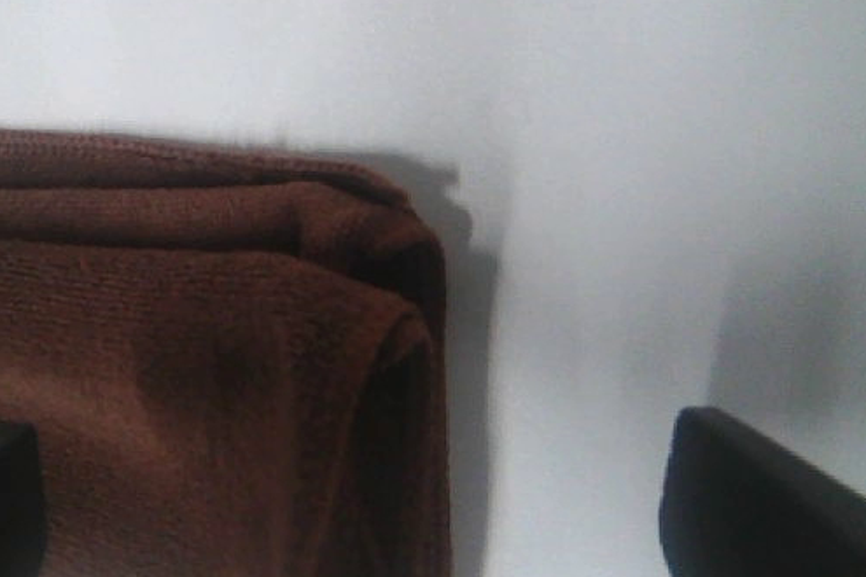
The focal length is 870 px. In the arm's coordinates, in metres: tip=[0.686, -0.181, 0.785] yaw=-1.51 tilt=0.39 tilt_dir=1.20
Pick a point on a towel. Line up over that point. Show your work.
Towel: pixel (56, 270)
Going straight down, the gripper lands at: (407, 402)
Gap right in the picture ≈ -0.069 m
Gap up in the picture ≈ 0.017 m
Picture right, in the arm's axes = (cos(yaw), sin(yaw)) = (cos(-1.51), sin(-1.51)) = (0.061, -0.998)
Picture up, in the arm's axes = (-sin(yaw), cos(yaw)) = (0.998, 0.061)
Move = gap right · picture right + gap up · picture up = -0.069 · (0.061, -0.998) + 0.017 · (0.998, 0.061) = (0.013, 0.070) m
New position = tip + move = (0.686, -0.181) + (0.013, 0.070) = (0.699, -0.111) m
Length of the move = √(0.013² + 0.070²) = 0.071 m
Lined up to begin with (within 0.02 m)? 0.071 ≥ 0.02, so no
